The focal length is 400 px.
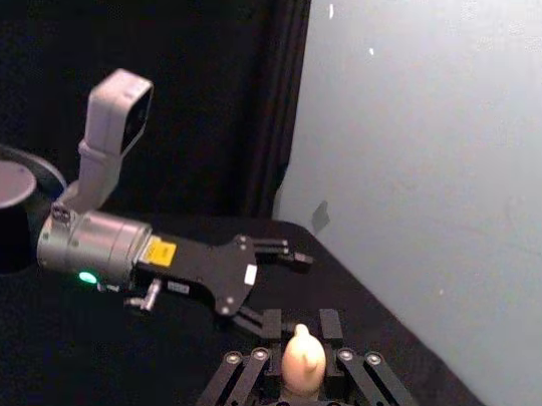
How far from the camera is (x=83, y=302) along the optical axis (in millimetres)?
474

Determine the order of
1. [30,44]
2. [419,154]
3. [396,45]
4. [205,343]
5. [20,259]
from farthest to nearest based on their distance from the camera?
[30,44] > [396,45] > [419,154] > [205,343] > [20,259]

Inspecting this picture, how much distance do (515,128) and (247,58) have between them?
2.065 ft

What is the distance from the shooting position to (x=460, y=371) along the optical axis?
1.541 feet

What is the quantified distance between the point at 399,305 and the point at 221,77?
0.616 m

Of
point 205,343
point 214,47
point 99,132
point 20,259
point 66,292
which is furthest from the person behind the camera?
point 214,47

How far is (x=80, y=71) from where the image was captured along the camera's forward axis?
79.5 cm

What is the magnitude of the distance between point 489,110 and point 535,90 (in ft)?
0.180

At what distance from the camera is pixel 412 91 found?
0.566 metres

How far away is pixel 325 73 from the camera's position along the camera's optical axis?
80.6 centimetres

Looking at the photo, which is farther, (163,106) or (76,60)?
(163,106)

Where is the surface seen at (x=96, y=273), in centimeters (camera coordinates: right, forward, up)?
(-14.0, 32.1, -5.6)

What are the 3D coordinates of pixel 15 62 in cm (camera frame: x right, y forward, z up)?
(-48.5, 75.4, 26.7)

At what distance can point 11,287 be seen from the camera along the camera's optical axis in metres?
0.473

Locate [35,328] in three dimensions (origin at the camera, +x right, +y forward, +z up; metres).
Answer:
(-0.245, 0.417, -0.131)

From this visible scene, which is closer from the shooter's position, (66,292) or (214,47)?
(66,292)

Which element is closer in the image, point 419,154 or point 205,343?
point 205,343

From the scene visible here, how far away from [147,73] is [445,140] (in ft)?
2.038

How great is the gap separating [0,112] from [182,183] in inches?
15.03

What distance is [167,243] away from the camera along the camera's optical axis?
1.128 feet

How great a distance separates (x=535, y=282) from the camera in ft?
1.278

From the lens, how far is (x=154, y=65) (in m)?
0.836

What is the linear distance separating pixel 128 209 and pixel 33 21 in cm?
41.5
